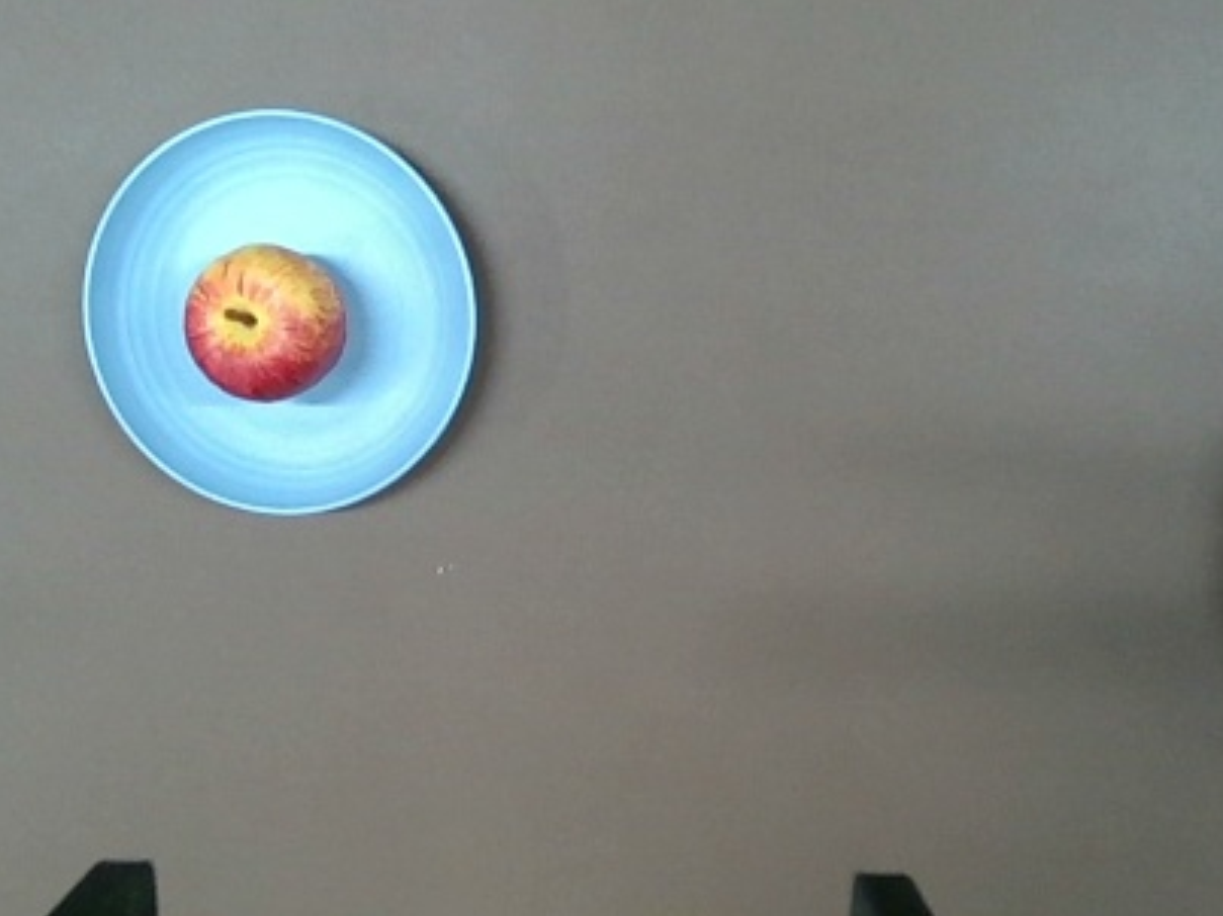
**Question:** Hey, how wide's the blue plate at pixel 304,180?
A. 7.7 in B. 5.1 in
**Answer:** A. 7.7 in

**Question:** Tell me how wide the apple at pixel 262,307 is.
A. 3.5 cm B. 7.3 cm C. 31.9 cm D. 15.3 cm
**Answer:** B. 7.3 cm

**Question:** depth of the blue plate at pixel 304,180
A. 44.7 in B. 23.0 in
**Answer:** B. 23.0 in

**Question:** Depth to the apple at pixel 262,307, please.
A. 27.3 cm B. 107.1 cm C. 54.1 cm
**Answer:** C. 54.1 cm

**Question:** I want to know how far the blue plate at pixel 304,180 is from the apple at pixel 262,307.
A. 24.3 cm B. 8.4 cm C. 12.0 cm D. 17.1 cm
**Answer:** B. 8.4 cm

